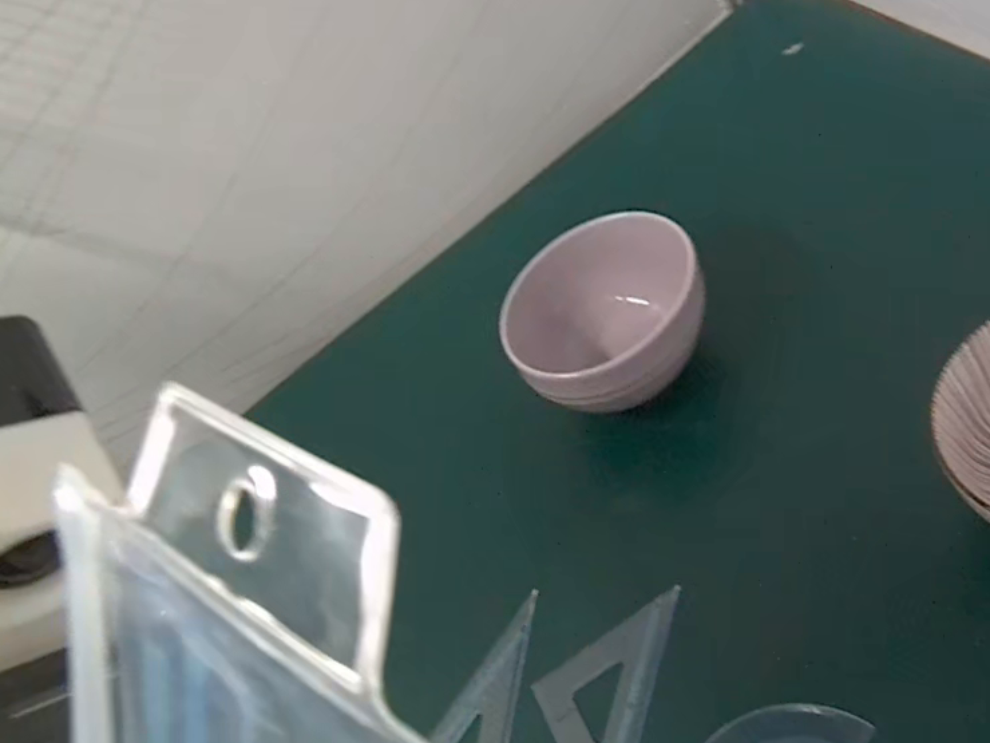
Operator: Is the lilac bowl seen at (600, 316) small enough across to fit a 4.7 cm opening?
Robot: no
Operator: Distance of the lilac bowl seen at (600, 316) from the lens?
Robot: 553 mm
